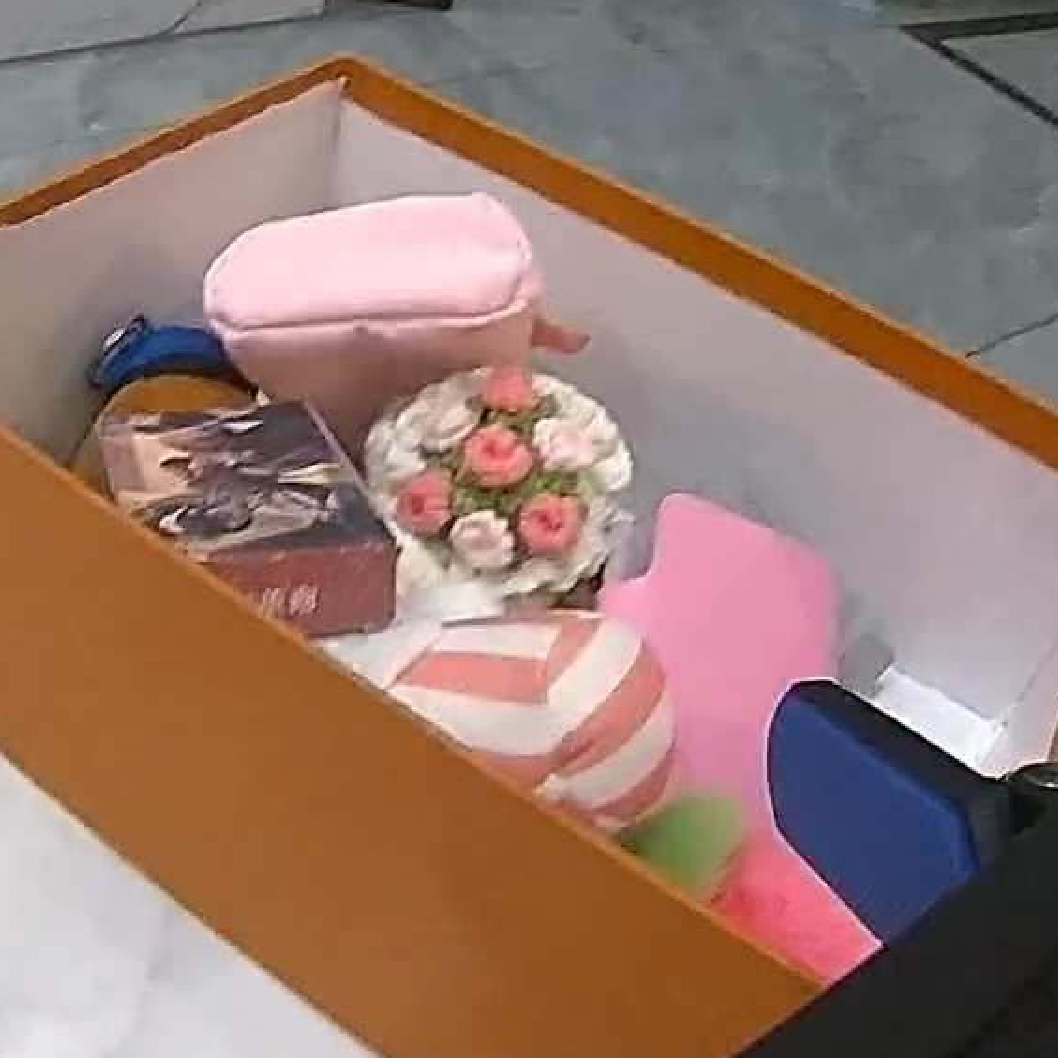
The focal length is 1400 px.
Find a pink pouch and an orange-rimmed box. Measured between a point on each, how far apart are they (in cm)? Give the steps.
Pink pouch: pixel (348, 308), depth: about 36.4 cm
Orange-rimmed box: pixel (368, 864), depth: about 26.8 cm
Offset in the image plane: about 11.5 cm
Depth offset = 36.4 - 26.8 = 9.6 cm
Distance = sqrt(offset in the image plane^2 + depth offset^2) = sqrt(11.5^2 + 9.6^2) = 15.0 cm
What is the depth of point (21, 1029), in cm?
29.6
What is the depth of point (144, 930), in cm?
32.3
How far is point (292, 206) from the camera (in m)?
0.466
